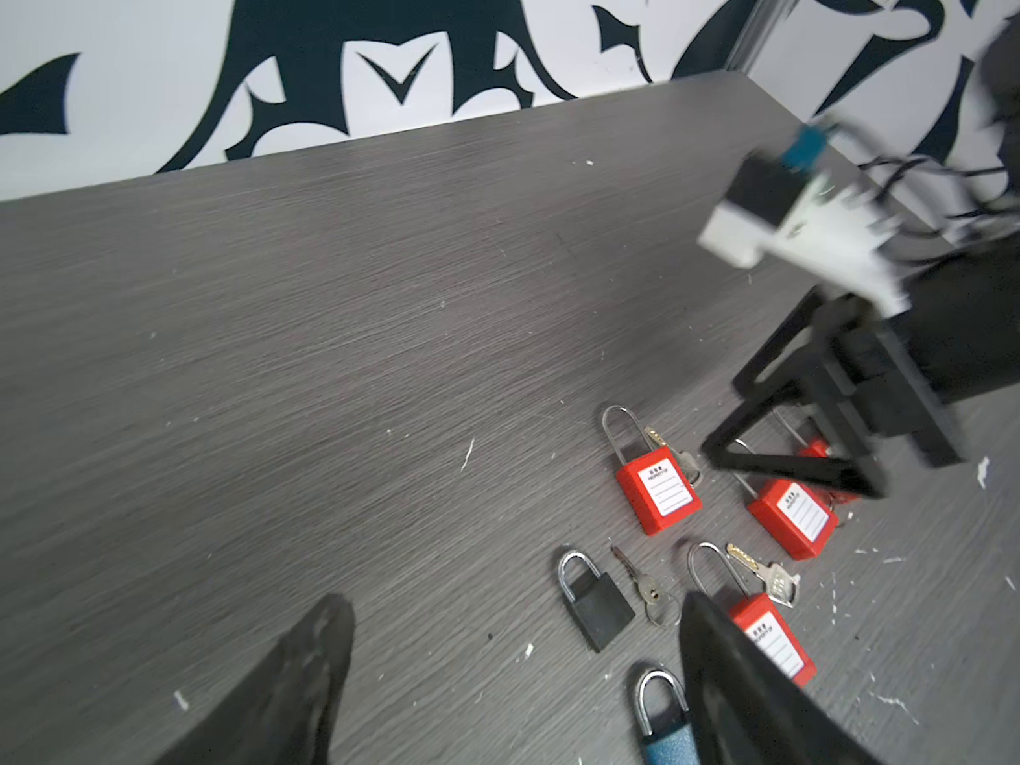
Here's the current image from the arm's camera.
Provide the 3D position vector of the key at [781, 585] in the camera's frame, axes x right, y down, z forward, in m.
(0.186, 0.137, 0.298)

